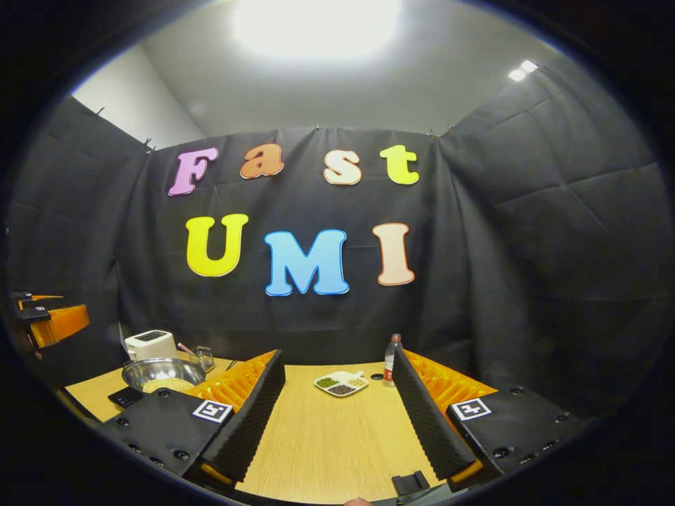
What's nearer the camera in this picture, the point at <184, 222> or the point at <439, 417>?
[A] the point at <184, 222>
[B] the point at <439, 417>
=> B
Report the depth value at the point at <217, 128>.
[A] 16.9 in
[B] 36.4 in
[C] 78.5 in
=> C
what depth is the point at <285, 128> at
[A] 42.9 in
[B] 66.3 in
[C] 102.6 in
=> A
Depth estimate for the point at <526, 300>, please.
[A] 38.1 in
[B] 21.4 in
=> B
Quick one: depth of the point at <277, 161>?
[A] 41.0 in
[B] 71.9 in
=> A
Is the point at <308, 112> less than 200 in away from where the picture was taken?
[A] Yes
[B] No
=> A
